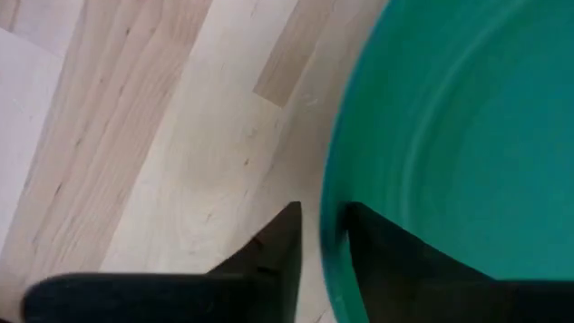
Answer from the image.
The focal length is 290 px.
ok so the point at column 195, row 261 and the point at column 366, row 83, which one is further away from the camera in this shot
=> the point at column 195, row 261
Length of the straight line joining the point at column 245, row 63 and the point at column 136, row 133 (centimeters)?
=> 5.7 cm
Give me the depth of the point at column 277, row 128. Measure in centimeters.
=> 12.8 cm
which one is more distant the point at column 446, row 22 or the point at column 134, row 204
=> the point at column 134, row 204
distance the point at column 277, row 128 and the point at column 446, row 22
Measure in centimeters.
=> 7.7 cm
